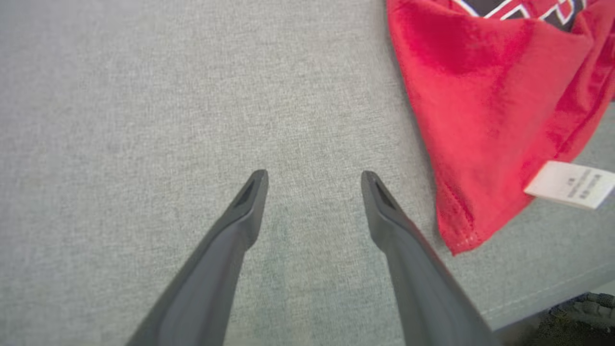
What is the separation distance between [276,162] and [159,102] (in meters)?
0.10

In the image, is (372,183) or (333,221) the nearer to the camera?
(372,183)

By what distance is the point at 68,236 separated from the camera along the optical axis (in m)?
0.13

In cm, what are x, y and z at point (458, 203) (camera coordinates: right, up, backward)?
(8.9, -2.3, -13.5)

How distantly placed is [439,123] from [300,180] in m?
0.10

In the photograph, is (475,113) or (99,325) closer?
(99,325)

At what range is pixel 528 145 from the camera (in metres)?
0.14

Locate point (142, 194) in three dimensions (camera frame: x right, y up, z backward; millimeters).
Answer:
(-98, -18, -139)

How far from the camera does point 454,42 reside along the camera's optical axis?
160 millimetres

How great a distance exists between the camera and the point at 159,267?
126 mm

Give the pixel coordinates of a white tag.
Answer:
(569, 184)

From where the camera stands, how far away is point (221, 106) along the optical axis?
16.1 cm

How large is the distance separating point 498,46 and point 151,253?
0.25m

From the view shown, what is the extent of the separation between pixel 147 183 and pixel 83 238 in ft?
0.15

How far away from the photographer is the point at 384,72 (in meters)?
0.18

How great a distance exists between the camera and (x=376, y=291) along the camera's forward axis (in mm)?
131

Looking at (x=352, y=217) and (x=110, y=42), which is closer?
(x=352, y=217)

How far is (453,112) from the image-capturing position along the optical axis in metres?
0.15
